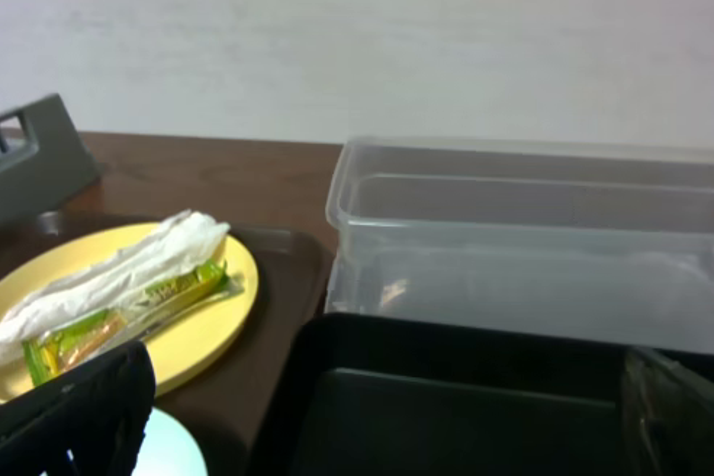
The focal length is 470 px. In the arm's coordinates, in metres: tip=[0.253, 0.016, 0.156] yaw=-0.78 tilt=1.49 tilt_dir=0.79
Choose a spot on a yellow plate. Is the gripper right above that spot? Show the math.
Yellow plate: pixel (187, 346)
Going straight down, the gripper lands: below the picture
Offset right in the picture ≈ -0.131 m
Offset up in the picture ≈ 0.161 m
Picture right, in the arm's axes = (cos(yaw), sin(yaw)) = (cos(-0.78), sin(-0.78)) = (0.711, -0.703)
Picture up, in the arm's axes = (-sin(yaw), cos(yaw)) = (0.703, 0.711)
Move = offset right · picture right + offset up · picture up = -0.131 · (0.711, -0.703) + 0.161 · (0.703, 0.711) = (0.020, 0.207) m
New position = tip + move = (0.253, 0.016) + (0.020, 0.207) = (0.273, 0.223) m
Distance to move = √(0.020² + 0.207²) = 0.208 m
Lined up (within 0.02 m)? 0.208 ≥ 0.02, so no
